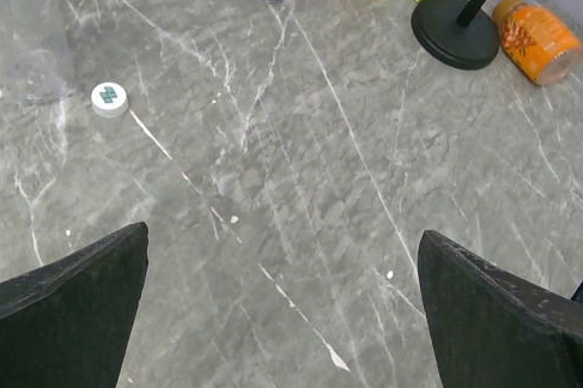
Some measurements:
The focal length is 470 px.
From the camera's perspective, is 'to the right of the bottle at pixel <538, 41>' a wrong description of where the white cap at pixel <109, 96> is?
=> Yes
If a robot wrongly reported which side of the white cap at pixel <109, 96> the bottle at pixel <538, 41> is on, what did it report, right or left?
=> Left
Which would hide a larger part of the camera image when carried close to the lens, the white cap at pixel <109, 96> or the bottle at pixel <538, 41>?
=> The bottle
